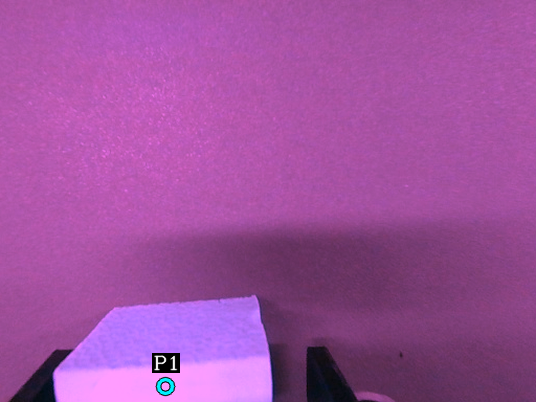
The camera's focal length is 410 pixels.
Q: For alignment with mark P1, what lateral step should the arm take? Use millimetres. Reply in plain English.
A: For mark P1: 3 millimetres left.
